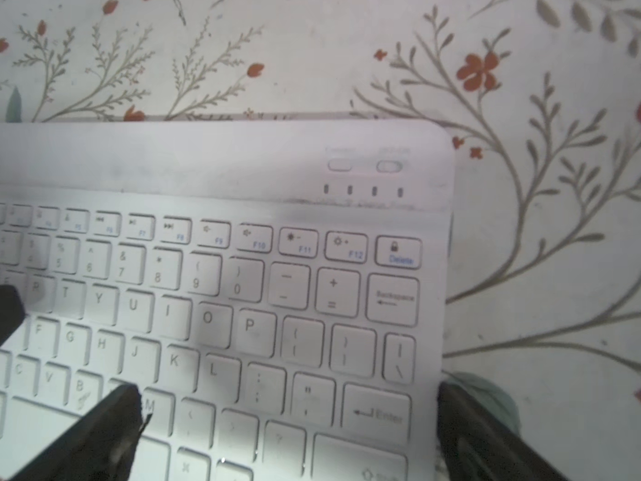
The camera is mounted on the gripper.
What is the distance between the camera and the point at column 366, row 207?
Its depth is about 106 mm.
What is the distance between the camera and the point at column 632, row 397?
Its depth is about 99 mm.
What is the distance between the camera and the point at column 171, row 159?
Its depth is about 120 mm.
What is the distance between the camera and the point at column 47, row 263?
Its depth is about 124 mm.
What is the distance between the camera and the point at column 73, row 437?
Its depth is about 67 mm.
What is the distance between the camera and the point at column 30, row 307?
Its depth is about 123 mm.
